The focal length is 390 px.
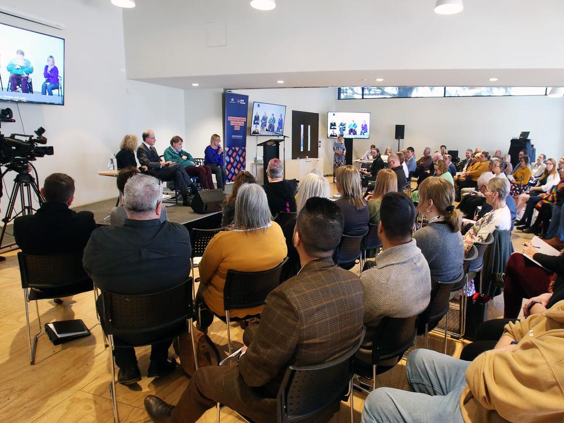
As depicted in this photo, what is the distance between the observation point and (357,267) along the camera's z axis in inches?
185

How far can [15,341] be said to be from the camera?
3086 mm

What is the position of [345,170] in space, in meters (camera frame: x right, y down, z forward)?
(0.60, -0.39, 3.65)

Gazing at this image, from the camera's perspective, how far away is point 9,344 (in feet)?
9.97

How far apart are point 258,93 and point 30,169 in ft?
21.9

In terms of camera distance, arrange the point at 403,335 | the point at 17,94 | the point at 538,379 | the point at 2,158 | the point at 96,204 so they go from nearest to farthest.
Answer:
the point at 538,379 → the point at 403,335 → the point at 2,158 → the point at 17,94 → the point at 96,204

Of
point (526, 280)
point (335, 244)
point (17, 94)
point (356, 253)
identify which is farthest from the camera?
point (17, 94)

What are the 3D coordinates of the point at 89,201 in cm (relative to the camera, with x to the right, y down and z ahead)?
(-357, -18, 761)

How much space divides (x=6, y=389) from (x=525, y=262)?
3.55 meters

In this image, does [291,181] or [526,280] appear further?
[291,181]

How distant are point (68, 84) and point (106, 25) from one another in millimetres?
1490

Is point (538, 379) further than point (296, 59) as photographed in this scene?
No

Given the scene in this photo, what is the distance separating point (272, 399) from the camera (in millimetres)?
1490

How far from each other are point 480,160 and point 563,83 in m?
2.16

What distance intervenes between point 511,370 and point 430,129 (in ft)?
49.1

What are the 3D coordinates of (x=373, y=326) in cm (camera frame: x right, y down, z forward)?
(44, 55, 182)

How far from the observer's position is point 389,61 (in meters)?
6.65

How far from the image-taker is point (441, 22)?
20.8 feet

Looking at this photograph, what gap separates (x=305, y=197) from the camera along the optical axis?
143 inches

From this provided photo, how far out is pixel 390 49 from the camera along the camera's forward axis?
660 centimetres

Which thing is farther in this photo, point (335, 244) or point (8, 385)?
point (8, 385)

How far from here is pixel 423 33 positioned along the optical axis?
6.42m

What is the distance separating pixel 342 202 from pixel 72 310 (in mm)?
2574
